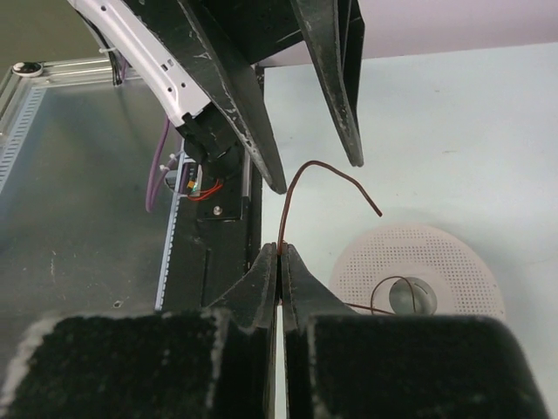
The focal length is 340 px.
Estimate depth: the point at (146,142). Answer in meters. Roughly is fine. 0.65m
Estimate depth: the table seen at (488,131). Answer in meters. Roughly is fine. 0.58m
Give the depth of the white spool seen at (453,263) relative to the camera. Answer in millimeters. 411mm
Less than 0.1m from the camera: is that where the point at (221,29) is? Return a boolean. False
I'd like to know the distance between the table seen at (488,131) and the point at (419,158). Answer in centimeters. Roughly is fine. 13cm
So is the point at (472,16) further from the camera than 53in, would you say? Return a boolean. False
